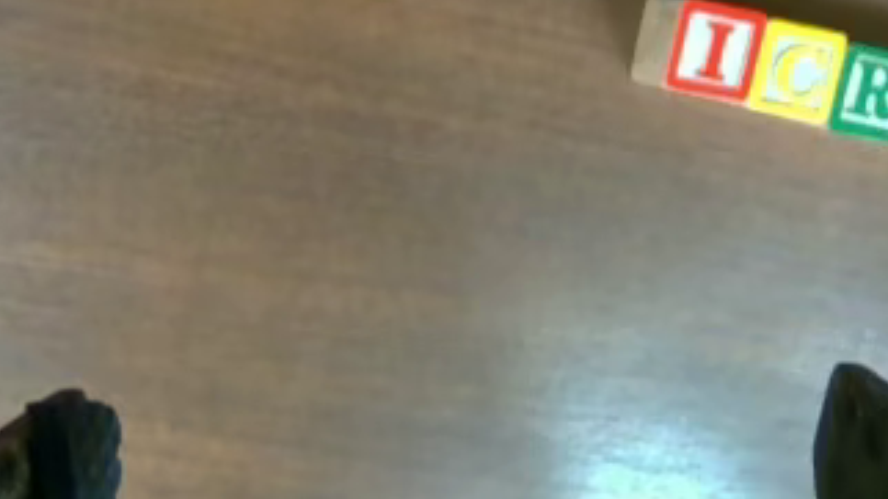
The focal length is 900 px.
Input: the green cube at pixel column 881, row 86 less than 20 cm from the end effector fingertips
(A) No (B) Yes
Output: A
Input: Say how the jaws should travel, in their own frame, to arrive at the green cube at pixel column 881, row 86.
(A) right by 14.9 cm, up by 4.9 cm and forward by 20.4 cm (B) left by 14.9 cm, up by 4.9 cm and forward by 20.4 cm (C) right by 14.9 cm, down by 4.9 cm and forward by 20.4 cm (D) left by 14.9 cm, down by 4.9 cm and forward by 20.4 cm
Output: C
